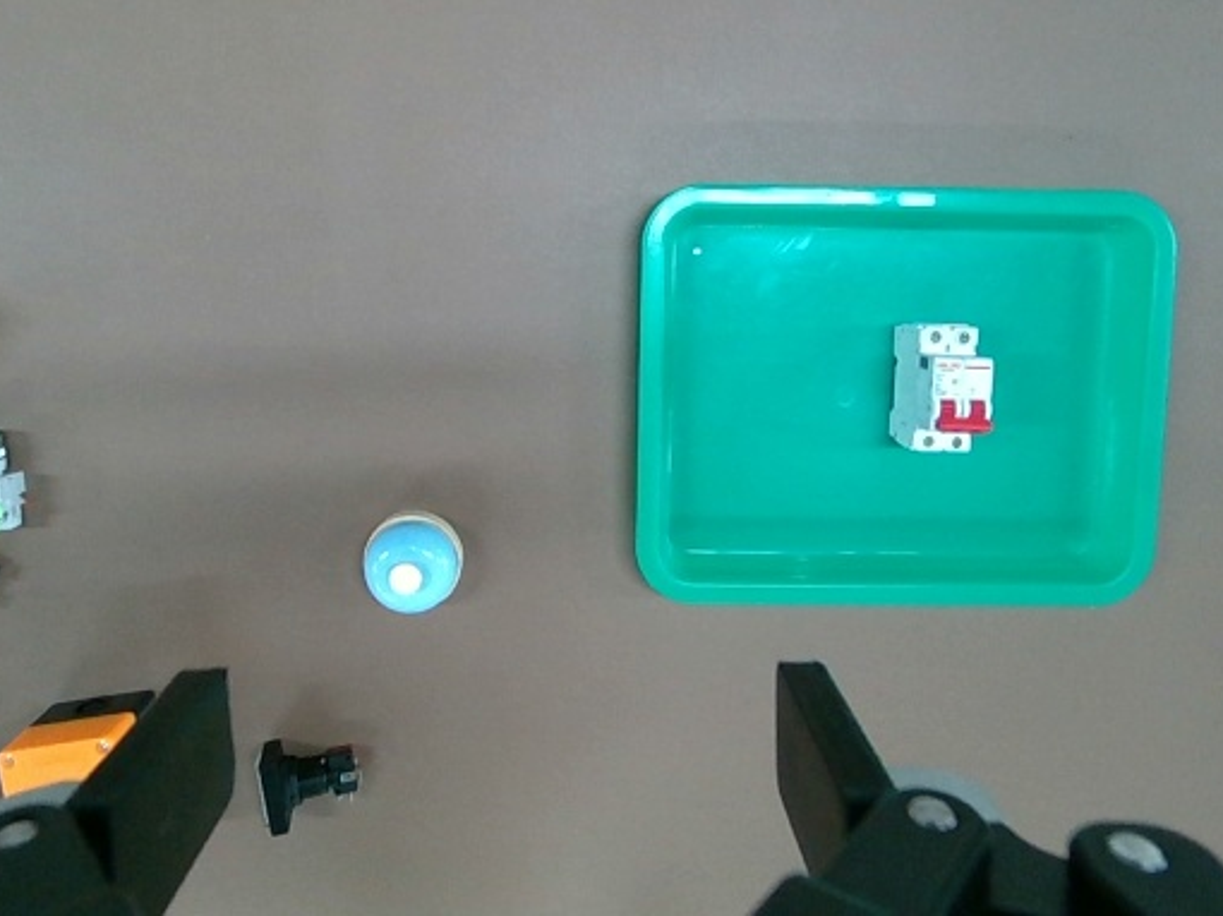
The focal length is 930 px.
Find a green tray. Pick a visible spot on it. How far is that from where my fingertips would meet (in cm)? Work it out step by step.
Where the fingertips would meet: pixel (502, 682), depth ~ 16.4 cm
Green tray: pixel (780, 495), depth ~ 61.3 cm
Ahead = object depth - fingertip depth = 61.3 - 16.4 = 44.9 cm
Right of the fingertips ~ 15.4 cm
Down from the fingertips ~ 4.0 cm
Total distance = sqrt(ahead**2 + right**2 + down**2) = sqrt(44.9**2 + 15.4**2 + 4.0**2) = 47.6 cm
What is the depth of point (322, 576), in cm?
61.8
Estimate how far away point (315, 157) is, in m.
0.591
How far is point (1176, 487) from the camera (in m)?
0.614
